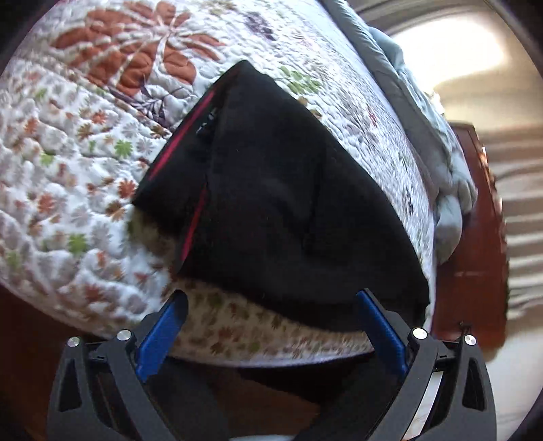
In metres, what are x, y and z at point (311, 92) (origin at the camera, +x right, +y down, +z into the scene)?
(0.061, -0.210, 0.261)

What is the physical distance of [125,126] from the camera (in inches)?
4.09

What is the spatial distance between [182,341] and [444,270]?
4.568 feet

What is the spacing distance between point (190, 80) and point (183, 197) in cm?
10.9

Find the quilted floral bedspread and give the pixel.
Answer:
[85, 163]

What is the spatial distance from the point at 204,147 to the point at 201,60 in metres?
0.101

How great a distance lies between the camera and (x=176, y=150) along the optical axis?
0.124m

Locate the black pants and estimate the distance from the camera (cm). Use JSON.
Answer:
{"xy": [281, 203], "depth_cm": 16.5}

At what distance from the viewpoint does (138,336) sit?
65 mm

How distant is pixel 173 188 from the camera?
4.61 inches

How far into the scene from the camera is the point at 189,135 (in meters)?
0.131

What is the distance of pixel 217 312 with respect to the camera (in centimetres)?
14.0

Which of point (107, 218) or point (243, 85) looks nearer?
point (107, 218)

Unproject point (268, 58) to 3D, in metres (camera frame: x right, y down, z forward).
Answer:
(-0.003, -0.231, 0.208)

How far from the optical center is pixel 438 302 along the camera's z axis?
882 millimetres

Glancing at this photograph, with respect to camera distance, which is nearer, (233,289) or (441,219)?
(233,289)

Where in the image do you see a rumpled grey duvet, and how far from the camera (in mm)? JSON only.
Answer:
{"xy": [424, 118], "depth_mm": 660}

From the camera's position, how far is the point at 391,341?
0.230ft

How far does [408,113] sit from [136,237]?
107.4 cm
